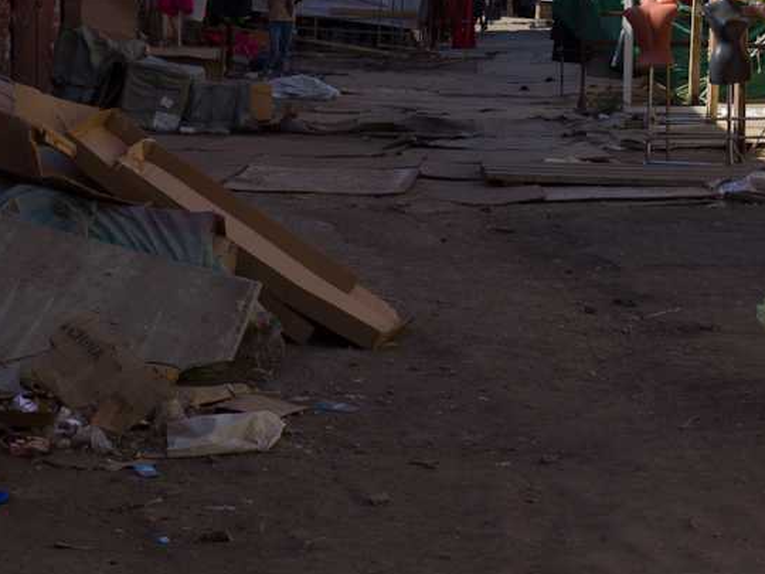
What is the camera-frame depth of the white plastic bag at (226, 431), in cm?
598.8
